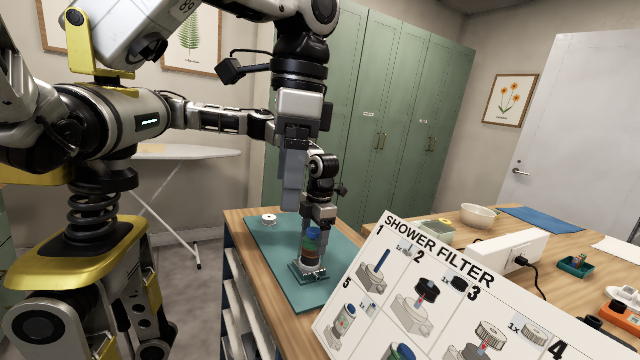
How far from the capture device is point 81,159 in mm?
431

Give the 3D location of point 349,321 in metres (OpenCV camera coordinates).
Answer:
(0.057, 0.275, 0.506)

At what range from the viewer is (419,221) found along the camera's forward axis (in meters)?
1.009

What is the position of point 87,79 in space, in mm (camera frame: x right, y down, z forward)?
(-1472, -636, 1648)

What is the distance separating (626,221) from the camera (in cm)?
197.0

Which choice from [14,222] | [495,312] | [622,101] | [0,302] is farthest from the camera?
[622,101]

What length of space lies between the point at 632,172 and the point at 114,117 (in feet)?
10.007

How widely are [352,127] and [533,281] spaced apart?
5.538 ft

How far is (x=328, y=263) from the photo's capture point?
78.0 centimetres

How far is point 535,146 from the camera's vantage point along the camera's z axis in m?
2.329

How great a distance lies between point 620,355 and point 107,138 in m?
0.736

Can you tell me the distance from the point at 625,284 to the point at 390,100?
74.05 inches

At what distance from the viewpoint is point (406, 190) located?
2.878m

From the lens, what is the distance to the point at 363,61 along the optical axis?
82.56 inches

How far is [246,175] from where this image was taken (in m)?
2.358

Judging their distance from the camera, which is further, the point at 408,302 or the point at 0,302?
the point at 0,302

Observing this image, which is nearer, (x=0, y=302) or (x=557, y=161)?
(x=0, y=302)

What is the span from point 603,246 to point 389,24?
194.4cm

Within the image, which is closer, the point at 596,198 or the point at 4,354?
the point at 4,354

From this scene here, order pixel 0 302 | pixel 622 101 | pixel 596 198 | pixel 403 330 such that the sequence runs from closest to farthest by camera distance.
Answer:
pixel 403 330 < pixel 0 302 < pixel 622 101 < pixel 596 198

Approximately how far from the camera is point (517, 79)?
2592 millimetres

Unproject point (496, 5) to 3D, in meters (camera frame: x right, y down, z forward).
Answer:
(1.821, -1.800, 2.687)

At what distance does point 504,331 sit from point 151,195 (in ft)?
7.548
